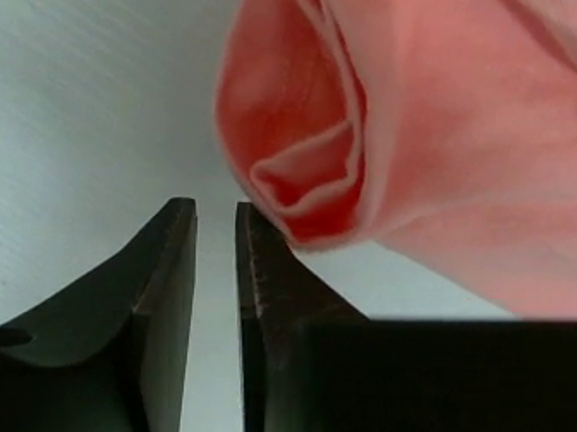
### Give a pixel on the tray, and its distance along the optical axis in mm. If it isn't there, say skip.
skip

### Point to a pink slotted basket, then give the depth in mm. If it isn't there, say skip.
skip

### In which lateral direction, left or right, does the bunched hem @ (303, 153) sit relative to the gripper? If it isn't there, say skip.
Right

